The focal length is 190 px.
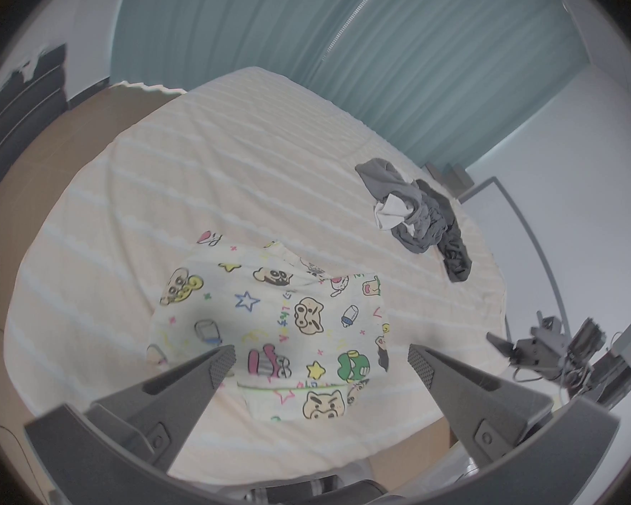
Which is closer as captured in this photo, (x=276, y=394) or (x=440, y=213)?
(x=276, y=394)

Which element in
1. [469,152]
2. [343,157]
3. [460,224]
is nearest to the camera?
[343,157]

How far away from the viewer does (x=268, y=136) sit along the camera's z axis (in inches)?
17.48

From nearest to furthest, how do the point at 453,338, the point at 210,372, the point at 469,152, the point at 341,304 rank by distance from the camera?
the point at 210,372, the point at 341,304, the point at 453,338, the point at 469,152

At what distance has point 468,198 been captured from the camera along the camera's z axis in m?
1.413

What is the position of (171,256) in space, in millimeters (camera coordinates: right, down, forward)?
(-192, 4, 211)

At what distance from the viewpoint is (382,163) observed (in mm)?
544

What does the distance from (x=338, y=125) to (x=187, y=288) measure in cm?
89.3

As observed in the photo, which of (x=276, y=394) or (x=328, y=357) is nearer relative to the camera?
(x=276, y=394)

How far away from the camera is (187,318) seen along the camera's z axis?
0.164 m

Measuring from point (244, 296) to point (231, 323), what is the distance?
34 mm

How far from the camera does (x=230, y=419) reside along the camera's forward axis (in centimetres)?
15.3

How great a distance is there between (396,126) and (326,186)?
133.4cm

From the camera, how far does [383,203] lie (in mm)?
549

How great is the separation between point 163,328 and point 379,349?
0.268 meters

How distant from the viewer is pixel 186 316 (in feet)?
0.537

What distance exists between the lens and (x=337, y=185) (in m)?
0.486

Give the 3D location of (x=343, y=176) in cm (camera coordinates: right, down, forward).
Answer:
(8.4, -22.7, 53.1)

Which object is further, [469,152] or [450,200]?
[469,152]

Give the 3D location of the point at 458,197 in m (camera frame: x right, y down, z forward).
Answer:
(1.410, -0.556, 1.508)

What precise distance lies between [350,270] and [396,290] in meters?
0.144

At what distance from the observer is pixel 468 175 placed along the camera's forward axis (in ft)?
4.677

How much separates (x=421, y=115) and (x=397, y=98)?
252 millimetres
